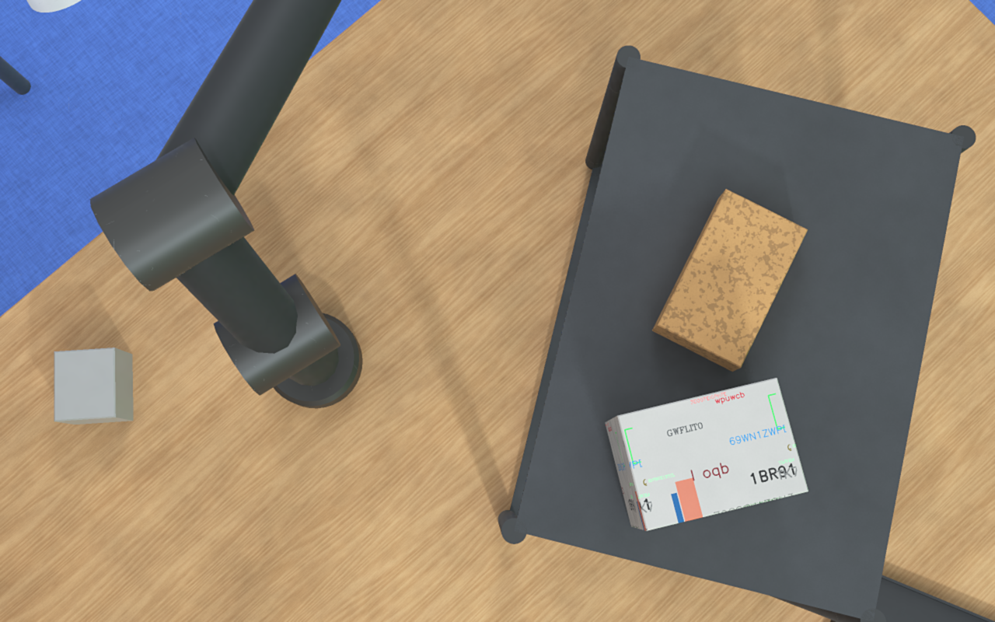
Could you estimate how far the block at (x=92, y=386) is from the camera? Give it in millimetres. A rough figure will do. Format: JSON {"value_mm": 942}
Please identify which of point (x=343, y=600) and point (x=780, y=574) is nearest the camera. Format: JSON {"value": "point (x=780, y=574)"}
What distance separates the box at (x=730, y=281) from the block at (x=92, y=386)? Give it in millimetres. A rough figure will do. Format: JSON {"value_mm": 553}
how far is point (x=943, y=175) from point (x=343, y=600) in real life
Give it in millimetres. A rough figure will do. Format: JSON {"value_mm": 602}
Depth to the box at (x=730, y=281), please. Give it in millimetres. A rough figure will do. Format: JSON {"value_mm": 727}
